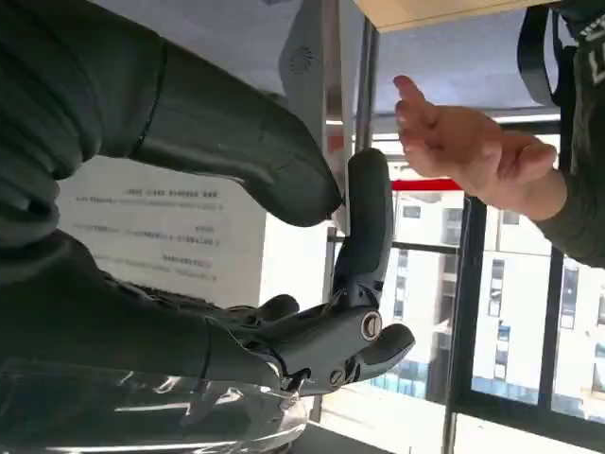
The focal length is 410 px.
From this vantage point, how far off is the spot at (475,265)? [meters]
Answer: 3.061 meters.
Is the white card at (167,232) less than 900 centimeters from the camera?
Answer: Yep.
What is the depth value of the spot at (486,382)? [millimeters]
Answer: 2988 millimeters.
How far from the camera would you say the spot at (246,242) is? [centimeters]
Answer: 317.6 centimeters.
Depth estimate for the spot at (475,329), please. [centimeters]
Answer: 306.7 centimeters.
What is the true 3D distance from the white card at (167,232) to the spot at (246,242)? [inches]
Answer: 32.4 inches.
